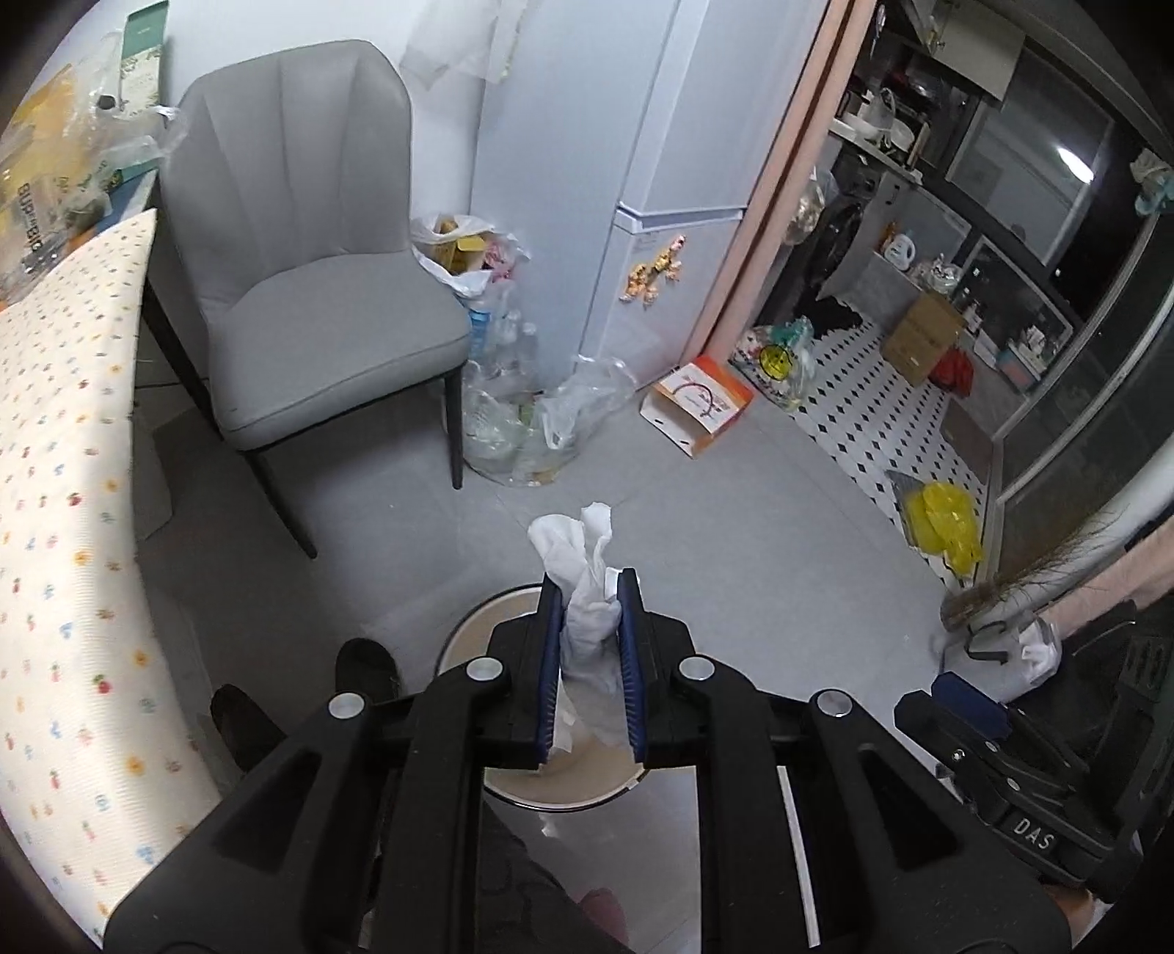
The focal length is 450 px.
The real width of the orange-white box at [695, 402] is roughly 21 cm.
